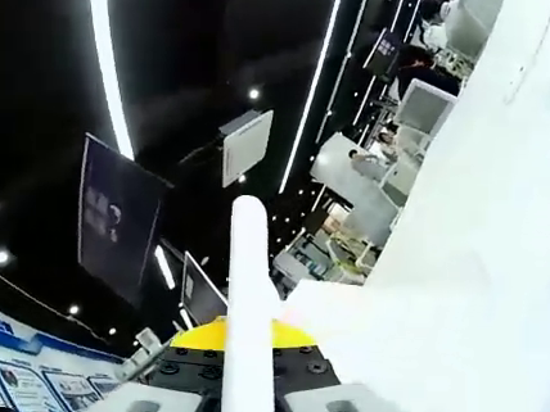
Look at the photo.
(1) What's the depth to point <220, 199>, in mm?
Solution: It's roughly 4399 millimeters from the lens.
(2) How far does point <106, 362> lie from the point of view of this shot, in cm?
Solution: I'd say 336.8 centimeters.
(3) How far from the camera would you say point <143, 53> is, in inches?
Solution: Close to 76.6 inches.
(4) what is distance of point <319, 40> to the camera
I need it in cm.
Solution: 380.0 centimeters.
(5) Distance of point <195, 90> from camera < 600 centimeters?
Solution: Yes.
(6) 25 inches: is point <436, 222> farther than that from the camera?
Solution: No.
